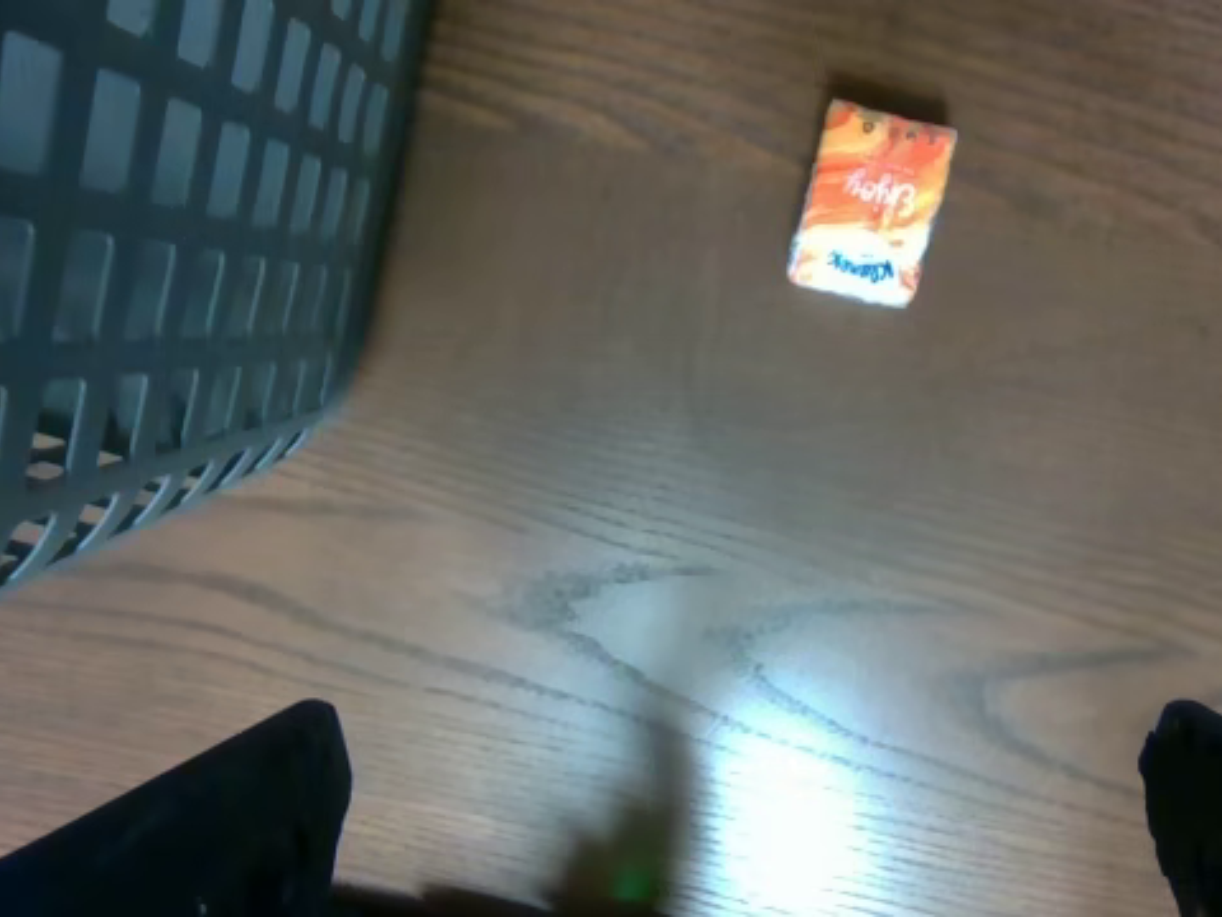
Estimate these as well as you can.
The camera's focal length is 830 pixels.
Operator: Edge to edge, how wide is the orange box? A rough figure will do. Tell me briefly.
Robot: Probably around 2in.
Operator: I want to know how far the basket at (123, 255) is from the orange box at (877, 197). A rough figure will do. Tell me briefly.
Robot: Estimated: 10in.
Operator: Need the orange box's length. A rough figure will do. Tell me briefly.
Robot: Looks like 3in.
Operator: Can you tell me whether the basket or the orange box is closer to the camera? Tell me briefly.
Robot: Closer: the basket
